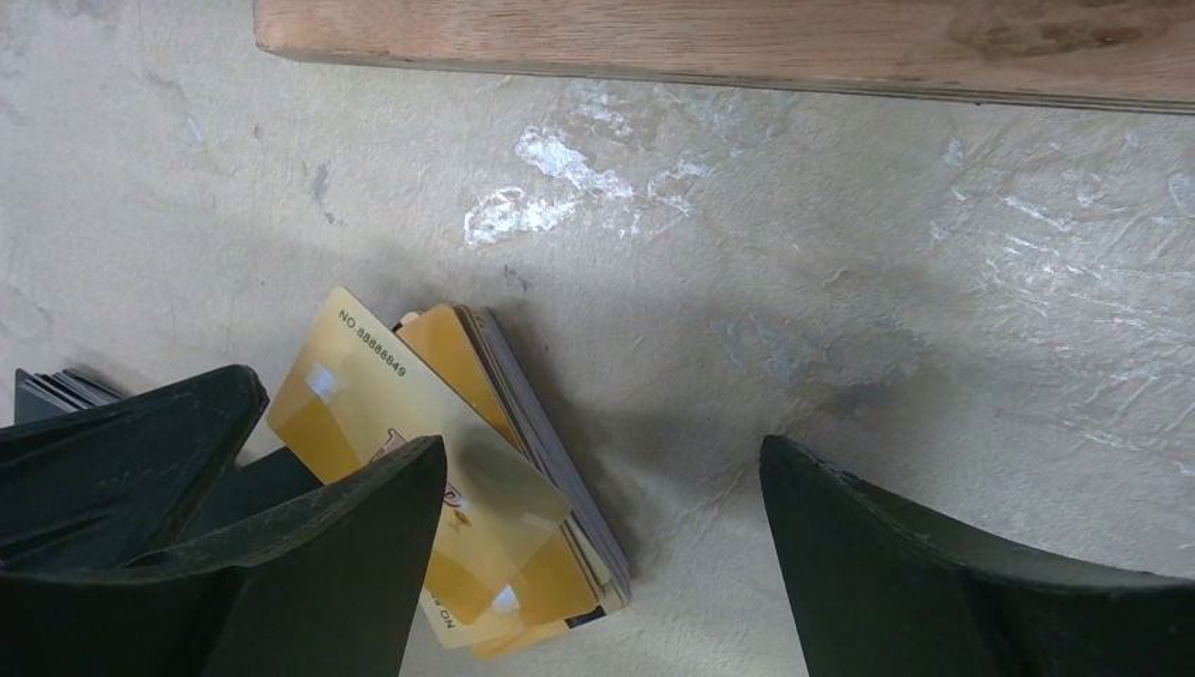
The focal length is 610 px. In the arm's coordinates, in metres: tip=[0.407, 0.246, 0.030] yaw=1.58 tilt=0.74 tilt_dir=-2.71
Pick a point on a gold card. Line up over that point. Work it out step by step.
Gold card: at (362, 398)
Where the gripper would land: (626, 434)
Error right in the image ≈ -0.067 m
Error up in the image ≈ 0.010 m
Image right, in the arm's axes = (cos(yaw), sin(yaw)) = (cos(1.58), sin(1.58)) = (-0.009, 1.000)
Image up, in the arm's axes = (-sin(yaw), cos(yaw)) = (-1.000, -0.009)
Move = error right * image right + error up * image up = -0.067 * (-0.009, 1.000) + 0.010 * (-1.000, -0.009) = (-0.009, -0.067) m
Goal = tip + move = (0.407, 0.246) + (-0.009, -0.067) = (0.398, 0.179) m
Length of the move = sqrt((-0.009)^2 + (-0.067)^2) = 0.068 m
Lined up to begin with (within 0.02 m)? 0.068 >= 0.02, so no
